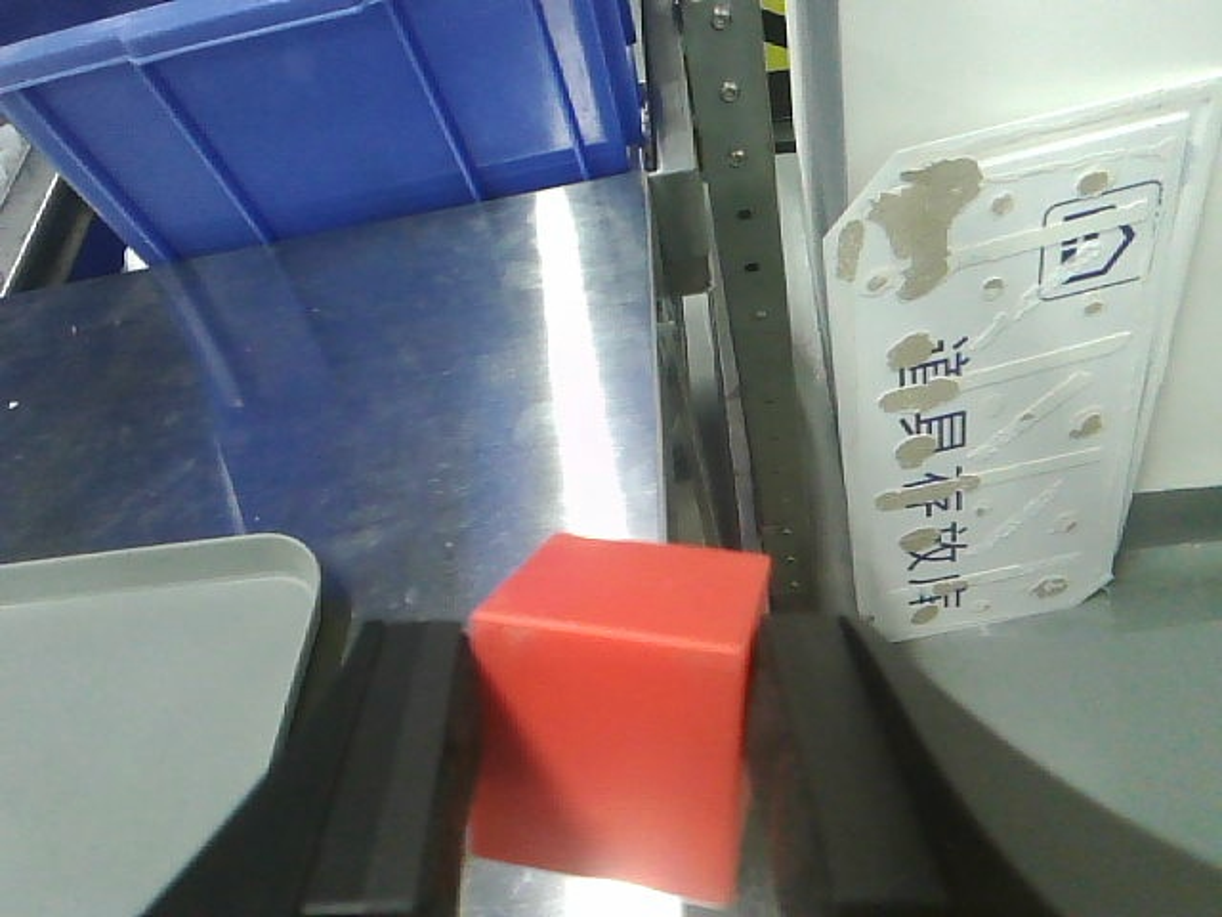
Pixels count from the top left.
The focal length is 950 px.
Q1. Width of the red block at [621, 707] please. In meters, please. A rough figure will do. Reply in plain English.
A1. I'd put it at 0.03 m.

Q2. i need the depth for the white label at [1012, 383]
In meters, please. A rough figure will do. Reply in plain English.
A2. 0.89 m, roughly.

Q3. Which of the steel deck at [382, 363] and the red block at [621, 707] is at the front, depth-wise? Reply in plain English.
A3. The red block is closest.

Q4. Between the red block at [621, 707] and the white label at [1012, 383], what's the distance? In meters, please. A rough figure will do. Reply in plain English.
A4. It's about 0.87 m.

